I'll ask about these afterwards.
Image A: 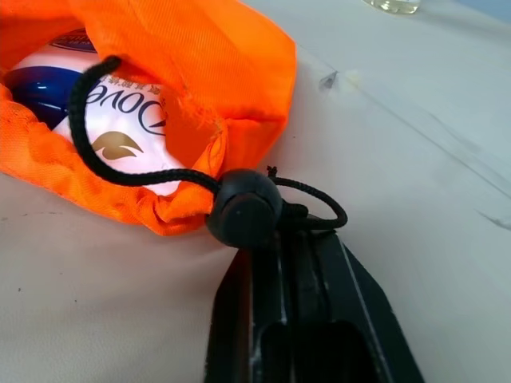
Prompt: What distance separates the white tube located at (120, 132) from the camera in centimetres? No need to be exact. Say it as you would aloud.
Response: eleven centimetres

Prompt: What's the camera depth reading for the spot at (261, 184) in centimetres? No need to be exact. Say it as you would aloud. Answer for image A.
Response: seven centimetres

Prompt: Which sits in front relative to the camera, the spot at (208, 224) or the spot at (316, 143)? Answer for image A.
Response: the spot at (208, 224)

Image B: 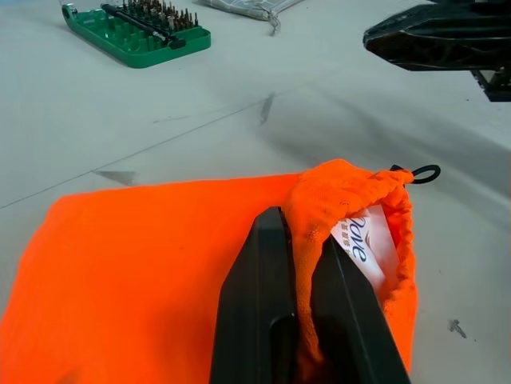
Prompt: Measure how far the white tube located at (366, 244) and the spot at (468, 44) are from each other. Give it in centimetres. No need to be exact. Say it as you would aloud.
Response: twelve centimetres

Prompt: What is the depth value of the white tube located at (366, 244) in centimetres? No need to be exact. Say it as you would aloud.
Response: ten centimetres

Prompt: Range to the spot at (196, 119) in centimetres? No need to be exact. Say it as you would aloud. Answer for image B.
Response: twenty-five centimetres

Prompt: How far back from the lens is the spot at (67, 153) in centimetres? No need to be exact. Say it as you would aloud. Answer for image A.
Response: ten centimetres

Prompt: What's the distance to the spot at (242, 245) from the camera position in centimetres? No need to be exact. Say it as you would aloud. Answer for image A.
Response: seven centimetres

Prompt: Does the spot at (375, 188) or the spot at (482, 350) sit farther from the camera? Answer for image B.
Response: the spot at (482, 350)

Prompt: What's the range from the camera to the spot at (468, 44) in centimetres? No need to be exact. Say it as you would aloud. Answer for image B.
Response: fifteen centimetres

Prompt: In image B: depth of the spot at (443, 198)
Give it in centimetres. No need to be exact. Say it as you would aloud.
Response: twenty centimetres

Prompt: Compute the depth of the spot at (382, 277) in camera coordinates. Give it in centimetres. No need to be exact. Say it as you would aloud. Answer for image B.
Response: ten centimetres

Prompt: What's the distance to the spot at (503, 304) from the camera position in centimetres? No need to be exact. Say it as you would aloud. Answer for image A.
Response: ten centimetres

